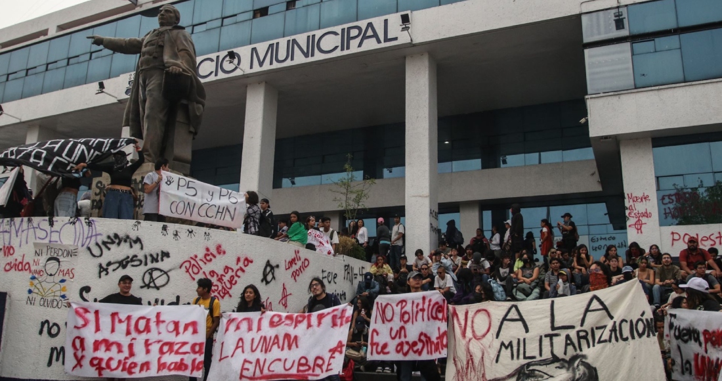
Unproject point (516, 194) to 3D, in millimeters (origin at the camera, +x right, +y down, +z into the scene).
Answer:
(5166, 142, 21531)

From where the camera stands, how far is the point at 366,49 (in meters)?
19.1

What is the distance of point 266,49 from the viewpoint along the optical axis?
2053 cm

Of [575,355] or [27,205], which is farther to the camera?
[27,205]

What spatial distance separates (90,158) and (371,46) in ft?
37.5

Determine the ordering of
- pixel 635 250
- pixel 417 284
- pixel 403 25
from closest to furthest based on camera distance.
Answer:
pixel 417 284, pixel 635 250, pixel 403 25

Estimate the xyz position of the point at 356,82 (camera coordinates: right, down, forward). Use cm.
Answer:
(-14, -357, 2138)

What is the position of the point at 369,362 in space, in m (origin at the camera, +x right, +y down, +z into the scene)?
(0.12, 2.53, 9.51)

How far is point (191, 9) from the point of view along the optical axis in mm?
23062

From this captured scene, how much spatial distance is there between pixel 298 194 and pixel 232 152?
183 inches

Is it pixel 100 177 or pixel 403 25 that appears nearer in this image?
pixel 100 177

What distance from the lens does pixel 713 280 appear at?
10.2 metres

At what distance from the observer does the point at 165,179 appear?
31.0ft

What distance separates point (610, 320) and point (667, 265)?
16.1 feet

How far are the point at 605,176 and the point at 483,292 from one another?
13204mm

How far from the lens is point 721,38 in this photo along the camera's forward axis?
15.6 meters

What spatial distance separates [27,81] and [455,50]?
1822 cm

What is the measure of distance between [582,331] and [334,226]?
1748cm

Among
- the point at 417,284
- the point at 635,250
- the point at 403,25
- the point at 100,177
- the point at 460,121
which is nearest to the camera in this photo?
the point at 417,284

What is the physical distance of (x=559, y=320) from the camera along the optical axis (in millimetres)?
7125

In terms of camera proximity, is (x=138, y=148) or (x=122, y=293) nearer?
(x=122, y=293)

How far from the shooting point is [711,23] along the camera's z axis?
51.4 ft

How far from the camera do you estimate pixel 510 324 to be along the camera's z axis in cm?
732
